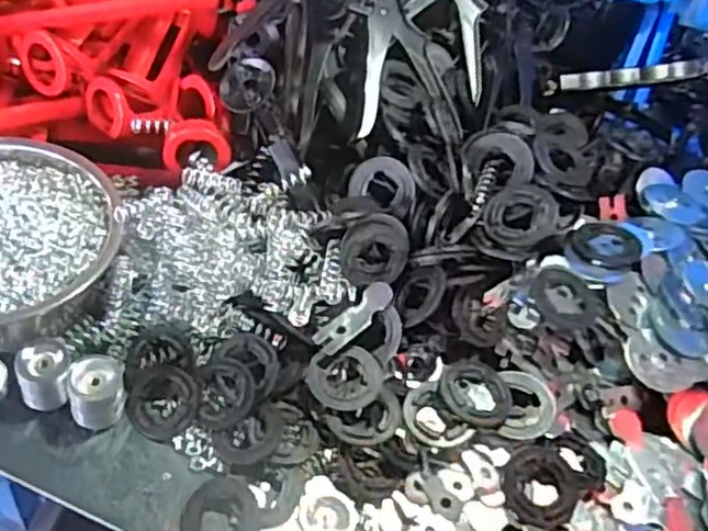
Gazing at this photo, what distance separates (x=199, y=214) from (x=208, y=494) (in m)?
0.192

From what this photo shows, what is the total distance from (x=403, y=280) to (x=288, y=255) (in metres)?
0.083

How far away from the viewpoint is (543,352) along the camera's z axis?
53.7 cm

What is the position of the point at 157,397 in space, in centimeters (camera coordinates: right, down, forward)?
(-13.6, 9.1, 47.5)

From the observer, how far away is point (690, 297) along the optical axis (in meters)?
0.560

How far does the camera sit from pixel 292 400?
1.571 feet

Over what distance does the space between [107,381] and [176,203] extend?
141mm

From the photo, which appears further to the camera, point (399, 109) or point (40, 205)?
point (399, 109)

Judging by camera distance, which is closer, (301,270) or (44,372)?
(44,372)

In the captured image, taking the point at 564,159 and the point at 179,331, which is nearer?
the point at 179,331

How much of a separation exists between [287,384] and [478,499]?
0.141m

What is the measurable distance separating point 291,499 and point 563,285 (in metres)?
0.243

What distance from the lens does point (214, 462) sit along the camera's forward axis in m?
0.454

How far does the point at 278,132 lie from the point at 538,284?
0.220m

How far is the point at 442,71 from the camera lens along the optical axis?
0.595 meters

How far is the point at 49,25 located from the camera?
1.737 feet

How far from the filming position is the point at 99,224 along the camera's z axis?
48.8 cm

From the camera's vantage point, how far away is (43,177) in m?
0.501

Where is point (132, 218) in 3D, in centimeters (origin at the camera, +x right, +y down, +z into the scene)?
(-16.0, -3.4, 49.1)

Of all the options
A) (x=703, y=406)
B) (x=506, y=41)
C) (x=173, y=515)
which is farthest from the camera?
(x=506, y=41)

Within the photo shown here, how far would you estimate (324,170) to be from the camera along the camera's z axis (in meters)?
0.608

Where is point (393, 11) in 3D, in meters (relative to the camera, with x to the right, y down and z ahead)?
(0.029, -0.205, 0.581)

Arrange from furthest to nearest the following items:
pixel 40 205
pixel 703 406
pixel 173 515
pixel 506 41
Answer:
pixel 506 41 > pixel 703 406 > pixel 40 205 > pixel 173 515
